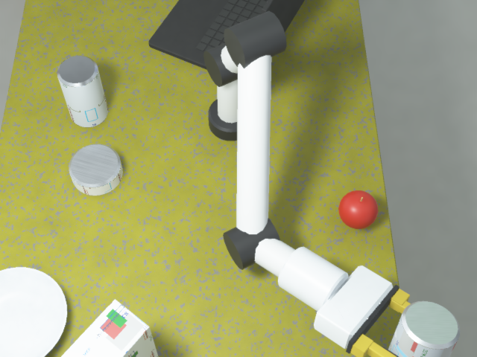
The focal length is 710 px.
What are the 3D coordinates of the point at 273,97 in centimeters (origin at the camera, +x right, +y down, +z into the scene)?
(6.4, -14.8, 127.6)

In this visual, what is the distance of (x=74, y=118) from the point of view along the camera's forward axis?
1.22m

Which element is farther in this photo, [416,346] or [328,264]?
[328,264]

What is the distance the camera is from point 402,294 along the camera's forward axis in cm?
98.0

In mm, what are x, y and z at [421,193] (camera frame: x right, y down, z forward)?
(500, 40, 1928)

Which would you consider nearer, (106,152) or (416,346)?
(416,346)

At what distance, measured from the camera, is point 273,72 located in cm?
130.5

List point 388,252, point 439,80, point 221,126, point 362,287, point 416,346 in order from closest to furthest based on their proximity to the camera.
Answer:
point 416,346, point 362,287, point 388,252, point 221,126, point 439,80

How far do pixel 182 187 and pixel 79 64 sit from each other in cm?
26.3

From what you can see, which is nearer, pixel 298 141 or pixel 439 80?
pixel 298 141

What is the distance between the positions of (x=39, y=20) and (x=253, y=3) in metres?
0.41

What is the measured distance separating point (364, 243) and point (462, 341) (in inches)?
29.18

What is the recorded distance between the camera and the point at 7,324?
3.439 feet

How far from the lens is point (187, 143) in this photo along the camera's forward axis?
4.009 ft

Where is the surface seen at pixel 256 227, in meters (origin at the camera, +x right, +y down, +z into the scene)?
(0.025, 0.071, 1.014)

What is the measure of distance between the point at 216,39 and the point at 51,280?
55.2 cm

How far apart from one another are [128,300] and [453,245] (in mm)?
1065

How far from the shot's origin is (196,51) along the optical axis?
1314mm

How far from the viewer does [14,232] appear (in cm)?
113.1

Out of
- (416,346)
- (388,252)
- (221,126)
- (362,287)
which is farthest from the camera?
(221,126)

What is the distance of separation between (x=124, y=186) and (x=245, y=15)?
429mm

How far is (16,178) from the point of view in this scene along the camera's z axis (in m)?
1.18

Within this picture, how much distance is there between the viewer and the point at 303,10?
1.39 meters
